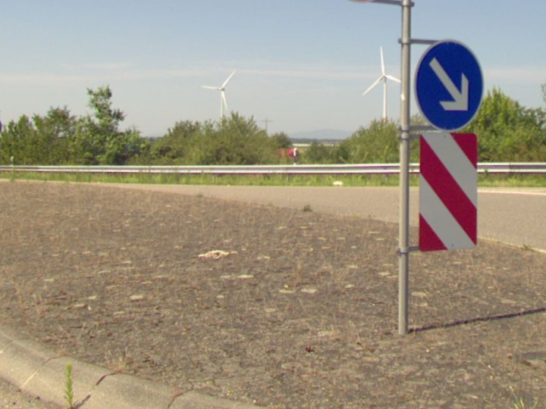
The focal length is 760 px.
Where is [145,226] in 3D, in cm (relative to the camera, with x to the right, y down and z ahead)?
(-167, 26, 1004)

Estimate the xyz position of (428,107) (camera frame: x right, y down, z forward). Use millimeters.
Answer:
(1007, -607, 4850)

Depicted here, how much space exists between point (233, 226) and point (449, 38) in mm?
5286

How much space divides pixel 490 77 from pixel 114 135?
134 feet

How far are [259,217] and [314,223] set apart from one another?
954mm

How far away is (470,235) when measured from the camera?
984cm

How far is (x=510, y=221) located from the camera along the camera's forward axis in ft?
36.7

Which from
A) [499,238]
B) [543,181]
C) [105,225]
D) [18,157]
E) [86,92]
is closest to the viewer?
[499,238]

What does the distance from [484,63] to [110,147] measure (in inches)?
1584

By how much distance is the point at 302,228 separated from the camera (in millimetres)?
9314

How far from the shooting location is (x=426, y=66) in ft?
15.7

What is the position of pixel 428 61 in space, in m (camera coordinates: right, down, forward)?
(1.00, -0.89, 4.79)

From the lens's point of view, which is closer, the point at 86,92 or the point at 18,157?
the point at 86,92

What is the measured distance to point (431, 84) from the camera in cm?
481

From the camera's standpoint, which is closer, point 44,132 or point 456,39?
point 456,39

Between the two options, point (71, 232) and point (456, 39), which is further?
point (71, 232)

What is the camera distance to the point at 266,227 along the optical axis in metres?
9.36

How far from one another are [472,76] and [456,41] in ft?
0.86

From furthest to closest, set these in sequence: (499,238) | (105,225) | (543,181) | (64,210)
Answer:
(543,181)
(64,210)
(105,225)
(499,238)

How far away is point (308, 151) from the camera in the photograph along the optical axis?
195 ft

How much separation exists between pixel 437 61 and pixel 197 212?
22.7 ft

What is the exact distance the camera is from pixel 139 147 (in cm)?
4525

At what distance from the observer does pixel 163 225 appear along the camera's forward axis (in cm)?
998
